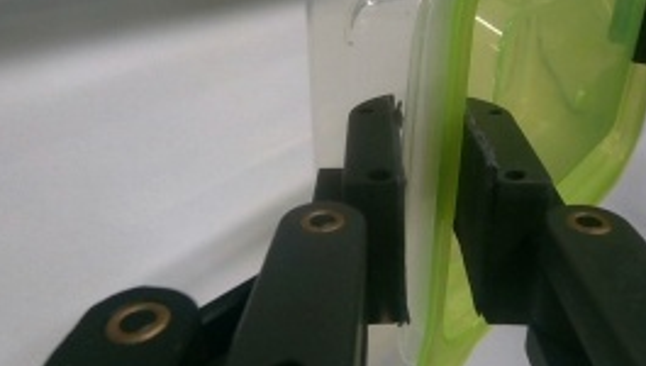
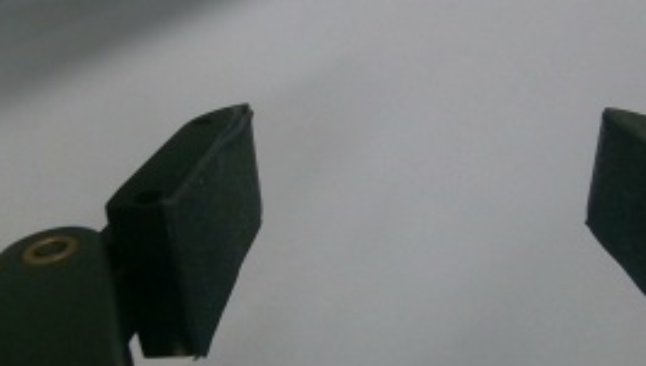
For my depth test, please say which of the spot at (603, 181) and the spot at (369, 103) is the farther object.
The spot at (369, 103) is more distant.

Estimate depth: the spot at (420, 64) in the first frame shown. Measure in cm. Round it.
10cm, roughly.

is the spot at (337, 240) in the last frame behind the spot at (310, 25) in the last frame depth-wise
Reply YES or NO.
NO.

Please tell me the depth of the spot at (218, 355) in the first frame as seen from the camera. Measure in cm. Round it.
The camera is 7cm from the spot at (218, 355) in the first frame.

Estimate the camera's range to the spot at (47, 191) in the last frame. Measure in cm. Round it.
That's 18cm.

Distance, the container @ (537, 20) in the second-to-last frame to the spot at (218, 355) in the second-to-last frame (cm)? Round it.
approx 14cm

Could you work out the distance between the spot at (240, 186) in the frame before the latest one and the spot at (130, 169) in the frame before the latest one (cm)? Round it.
It's about 4cm.

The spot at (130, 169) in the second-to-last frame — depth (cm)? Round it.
The depth is 20cm.

